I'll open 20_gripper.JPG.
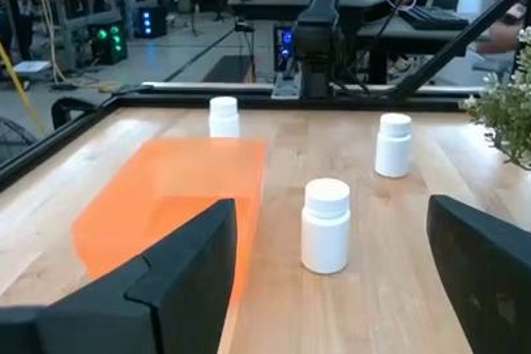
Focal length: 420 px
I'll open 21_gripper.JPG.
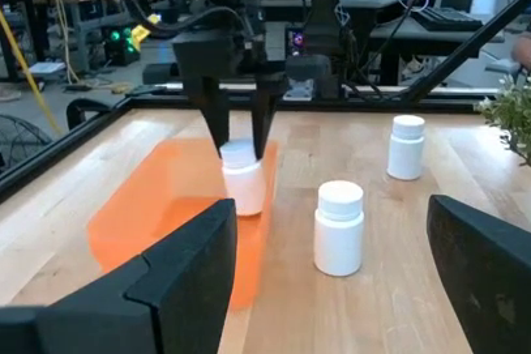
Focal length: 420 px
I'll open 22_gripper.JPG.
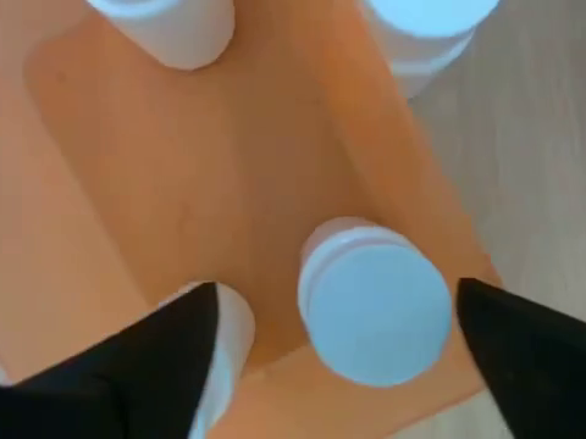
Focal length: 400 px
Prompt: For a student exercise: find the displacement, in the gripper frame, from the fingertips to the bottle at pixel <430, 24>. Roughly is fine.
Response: 21 millimetres to the right / 68 millimetres up / 7 millimetres forward

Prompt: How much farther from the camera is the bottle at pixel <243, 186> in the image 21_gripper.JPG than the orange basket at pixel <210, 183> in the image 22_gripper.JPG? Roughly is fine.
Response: 236 millimetres

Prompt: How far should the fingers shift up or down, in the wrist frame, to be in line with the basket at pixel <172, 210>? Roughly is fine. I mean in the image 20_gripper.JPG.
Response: 168 millimetres down

